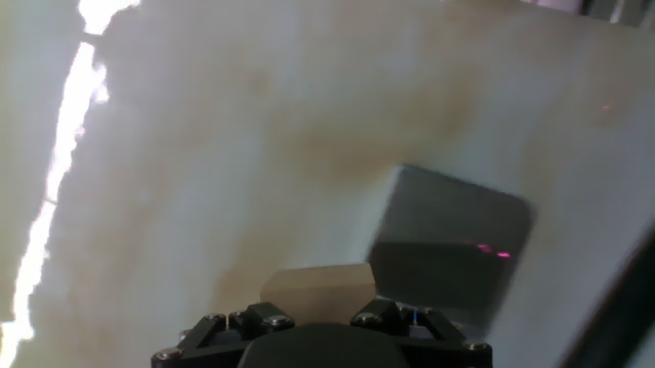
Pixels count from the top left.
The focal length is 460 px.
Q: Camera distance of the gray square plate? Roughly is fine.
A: 34 cm
